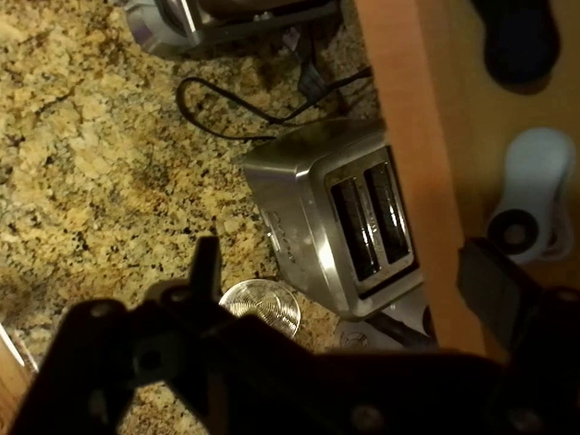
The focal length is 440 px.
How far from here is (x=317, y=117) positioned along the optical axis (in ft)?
2.547

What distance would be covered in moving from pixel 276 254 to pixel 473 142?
539mm

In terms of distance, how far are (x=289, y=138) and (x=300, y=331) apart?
364mm

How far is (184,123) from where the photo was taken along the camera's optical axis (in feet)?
2.215

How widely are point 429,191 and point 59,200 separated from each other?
54.0cm

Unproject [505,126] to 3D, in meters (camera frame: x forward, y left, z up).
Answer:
(0.248, -0.116, 0.049)

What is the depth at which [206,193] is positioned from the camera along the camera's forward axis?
708 millimetres

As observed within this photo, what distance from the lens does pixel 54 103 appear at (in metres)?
0.589

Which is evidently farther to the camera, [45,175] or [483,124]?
[45,175]

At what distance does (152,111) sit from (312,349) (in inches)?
20.49

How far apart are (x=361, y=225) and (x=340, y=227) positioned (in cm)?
4.2

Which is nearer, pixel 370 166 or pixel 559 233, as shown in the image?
pixel 559 233

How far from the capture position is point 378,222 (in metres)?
0.636

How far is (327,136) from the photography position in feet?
2.056

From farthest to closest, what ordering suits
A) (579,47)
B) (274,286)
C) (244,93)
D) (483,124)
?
1. (274,286)
2. (244,93)
3. (579,47)
4. (483,124)

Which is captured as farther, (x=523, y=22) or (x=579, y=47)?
(x=579, y=47)

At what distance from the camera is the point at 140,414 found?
0.714 m

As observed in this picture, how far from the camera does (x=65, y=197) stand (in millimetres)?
613

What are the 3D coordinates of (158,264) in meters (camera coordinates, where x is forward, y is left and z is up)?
(0.690, 0.209, -0.074)

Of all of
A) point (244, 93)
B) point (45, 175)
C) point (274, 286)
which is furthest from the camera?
point (274, 286)

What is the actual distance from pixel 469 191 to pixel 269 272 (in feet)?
1.861

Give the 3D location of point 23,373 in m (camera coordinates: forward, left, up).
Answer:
(1.503, 0.941, -0.550)

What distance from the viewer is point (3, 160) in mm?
571
